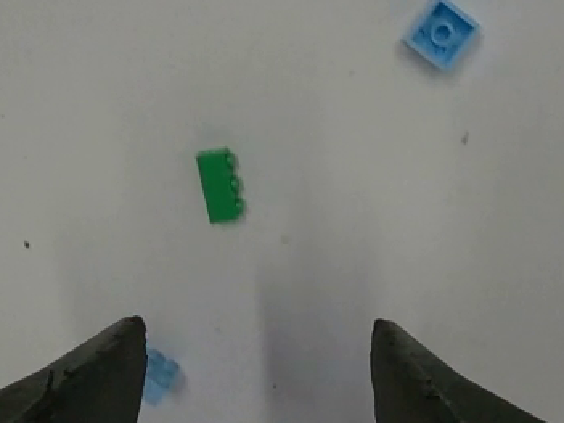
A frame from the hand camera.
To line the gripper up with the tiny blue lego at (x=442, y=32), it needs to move 0.053 meters to the right.
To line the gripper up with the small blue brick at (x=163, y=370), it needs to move 0.039 meters to the left.
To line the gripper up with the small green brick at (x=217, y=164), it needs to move 0.015 meters to the left.
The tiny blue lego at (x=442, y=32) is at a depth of 0.183 meters.
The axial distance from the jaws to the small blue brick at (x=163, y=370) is 0.039 meters.
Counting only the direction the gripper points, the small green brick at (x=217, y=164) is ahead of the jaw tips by 0.075 meters.
